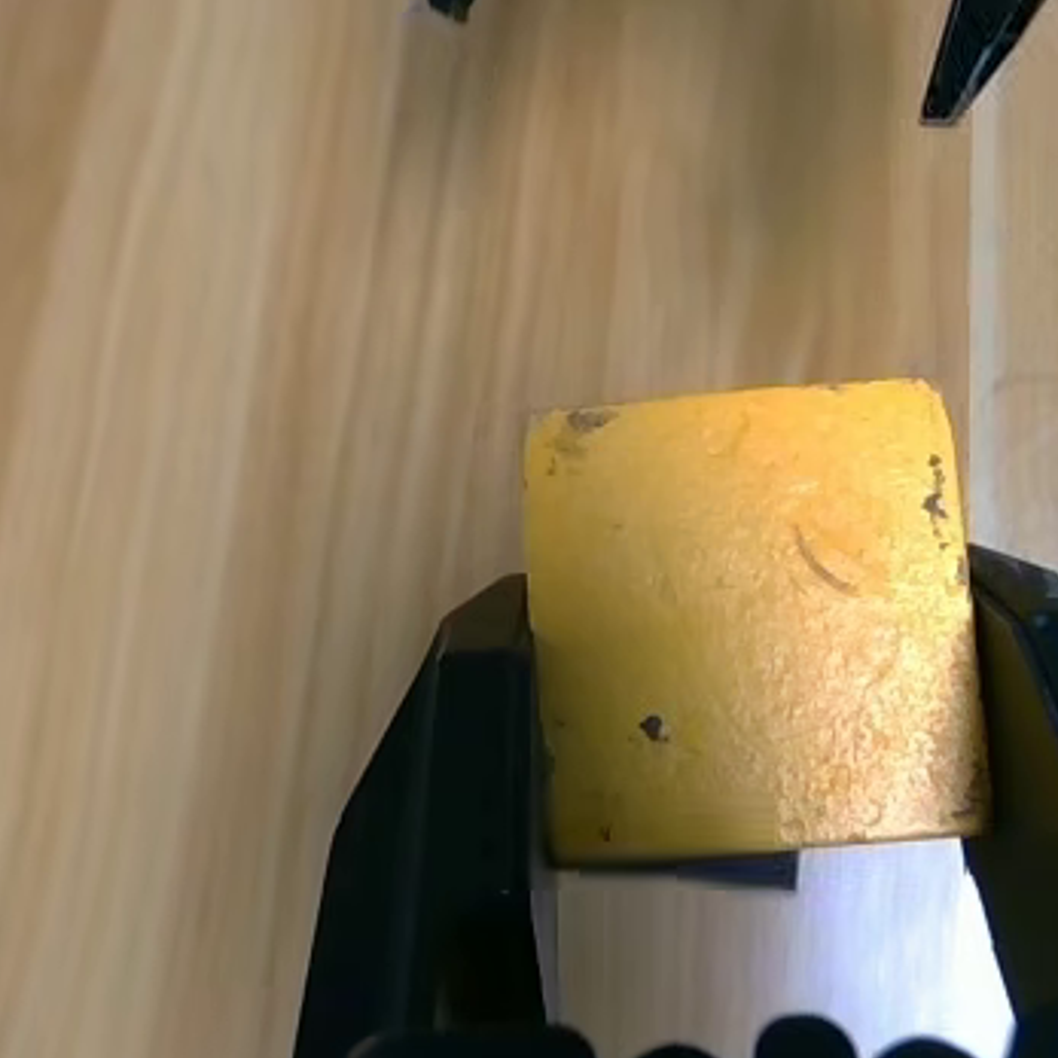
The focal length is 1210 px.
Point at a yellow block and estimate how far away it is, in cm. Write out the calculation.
Position in the image: (745, 556)
Endpoints: (732, 395), (771, 848)
Size in pixels = √((771 − 732)² + (848 − 395)²) = 455 px
Physical size ≈ 4.1 cm
Depth = focal length × physical size / size in pixels = 1210 × 4.1 / 455 = 10.9 cm
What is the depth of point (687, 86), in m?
0.285
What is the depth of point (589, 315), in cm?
27.5
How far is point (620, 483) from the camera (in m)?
0.112
